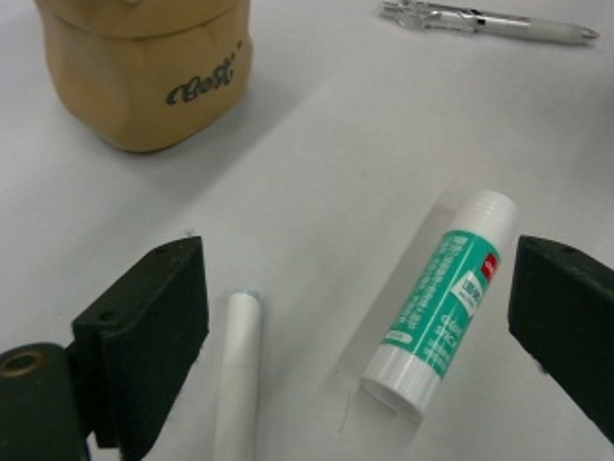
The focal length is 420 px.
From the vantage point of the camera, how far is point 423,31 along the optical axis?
0.254 metres

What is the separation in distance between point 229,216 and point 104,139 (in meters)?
0.061

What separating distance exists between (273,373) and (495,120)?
18.1 cm

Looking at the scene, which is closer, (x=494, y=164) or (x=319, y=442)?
(x=319, y=442)

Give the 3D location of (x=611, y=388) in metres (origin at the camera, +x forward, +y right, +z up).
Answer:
(0.067, 0.051, -0.027)

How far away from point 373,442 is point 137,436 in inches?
4.11

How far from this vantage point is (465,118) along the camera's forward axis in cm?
22.6

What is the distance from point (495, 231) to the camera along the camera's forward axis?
0.541 feet

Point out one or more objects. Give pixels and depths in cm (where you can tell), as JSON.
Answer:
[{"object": "tan pot", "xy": [144, 66], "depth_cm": 14.7}, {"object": "clear pen", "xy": [484, 22]}, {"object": "glue stick", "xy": [442, 304], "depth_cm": 14.9}, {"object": "thin white pen", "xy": [238, 375], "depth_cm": 14.5}]

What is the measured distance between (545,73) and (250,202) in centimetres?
20.6

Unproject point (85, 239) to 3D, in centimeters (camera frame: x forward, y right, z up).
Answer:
(16.9, -8.8, -0.3)

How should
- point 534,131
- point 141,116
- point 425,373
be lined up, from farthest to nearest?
1. point 534,131
2. point 141,116
3. point 425,373

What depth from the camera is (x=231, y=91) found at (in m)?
0.187

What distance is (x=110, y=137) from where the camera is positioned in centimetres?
17.4

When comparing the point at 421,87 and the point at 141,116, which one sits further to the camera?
the point at 421,87

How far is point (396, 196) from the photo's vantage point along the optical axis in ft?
0.646

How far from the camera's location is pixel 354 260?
18.0 cm

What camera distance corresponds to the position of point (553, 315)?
3.08 inches
